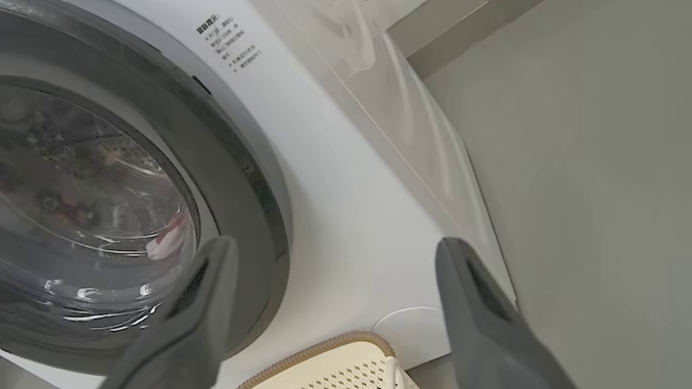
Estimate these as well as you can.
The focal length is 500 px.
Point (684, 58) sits 79 centimeters from the camera.
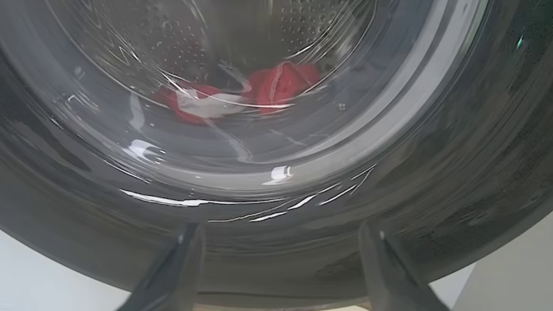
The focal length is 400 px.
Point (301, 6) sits 35 centimeters from the camera.
